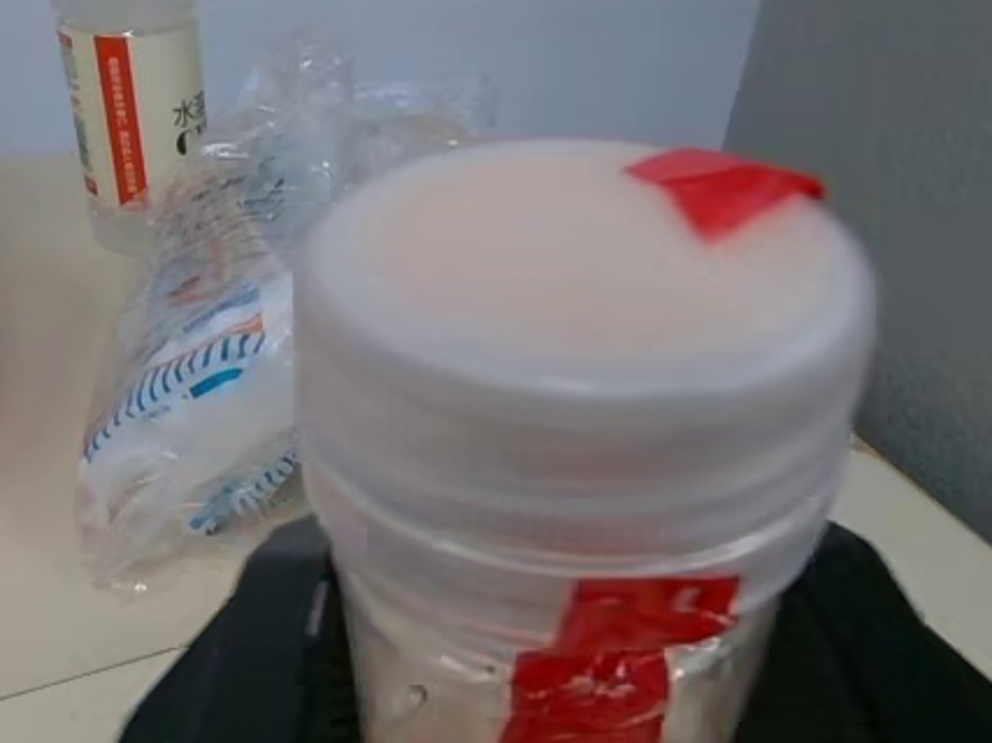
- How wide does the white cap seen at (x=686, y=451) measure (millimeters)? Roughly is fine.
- 36 mm
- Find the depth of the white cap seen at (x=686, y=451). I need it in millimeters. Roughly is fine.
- 54 mm
